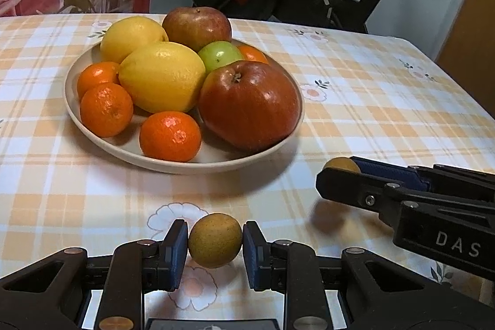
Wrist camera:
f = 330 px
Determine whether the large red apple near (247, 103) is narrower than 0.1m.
Yes.

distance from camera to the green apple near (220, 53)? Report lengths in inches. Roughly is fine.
10

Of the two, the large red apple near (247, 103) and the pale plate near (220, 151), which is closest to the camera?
large red apple

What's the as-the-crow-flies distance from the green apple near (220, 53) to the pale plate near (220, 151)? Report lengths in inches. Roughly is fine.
3

